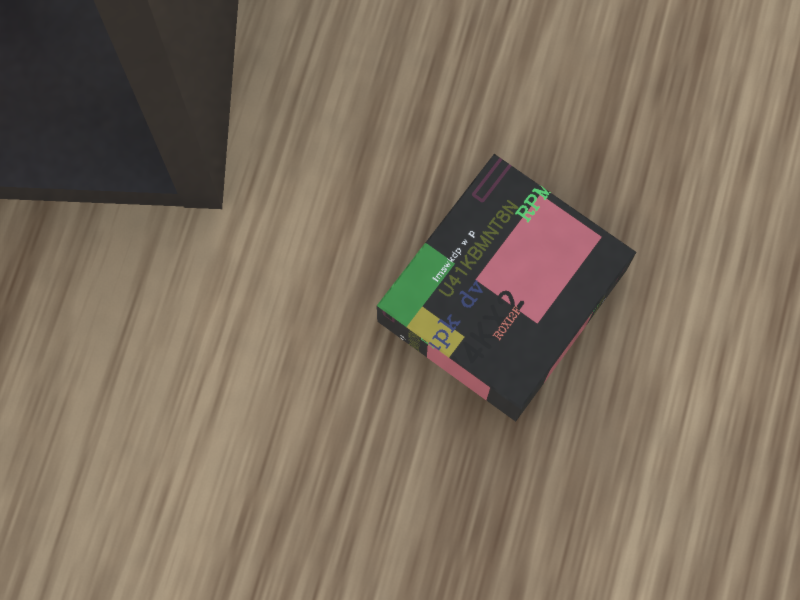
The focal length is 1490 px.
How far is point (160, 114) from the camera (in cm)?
53.3
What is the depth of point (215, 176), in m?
0.61
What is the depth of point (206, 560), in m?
0.60
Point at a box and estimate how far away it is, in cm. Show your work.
Pixel: (504, 286)
Edges: (442, 368), (564, 202)
Size in pixels = sqrt((564 - 442)^2 + (368 - 202)^2) = 206 px
True size: about 8.4 cm
Distance = focal length * true size / size in pixels = 1490 * 8.4 / 206 = 60.8 cm
